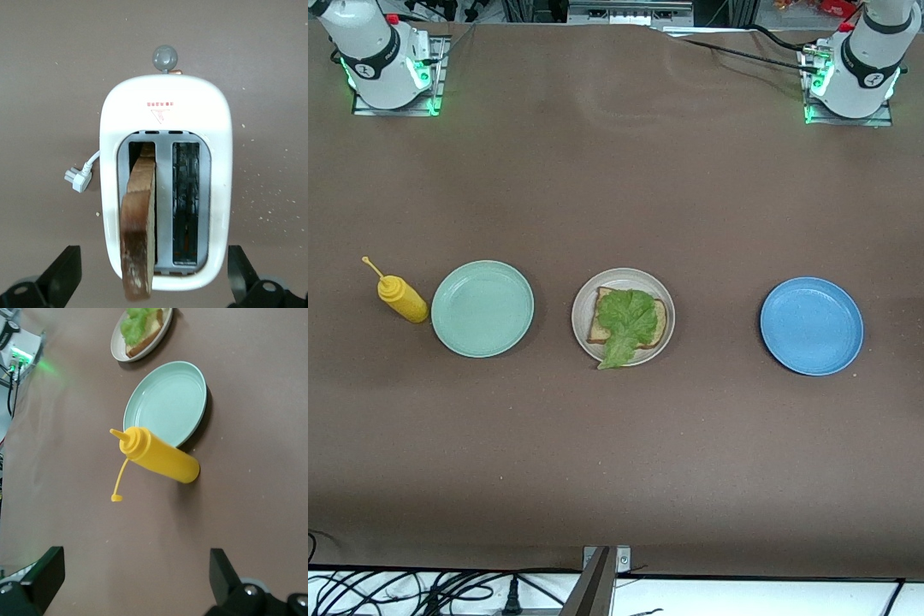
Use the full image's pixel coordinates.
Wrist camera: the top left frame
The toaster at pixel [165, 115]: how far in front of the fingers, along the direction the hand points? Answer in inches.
2.7 inches.
